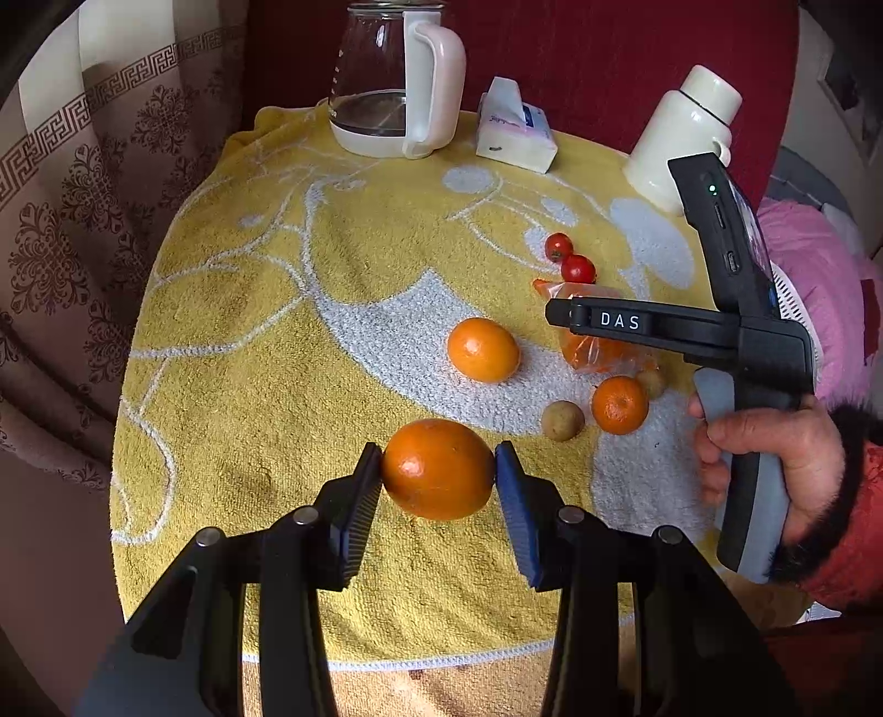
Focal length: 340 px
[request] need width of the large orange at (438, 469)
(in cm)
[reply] ~3.9 centimetres
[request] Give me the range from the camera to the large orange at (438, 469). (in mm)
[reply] ~104 millimetres
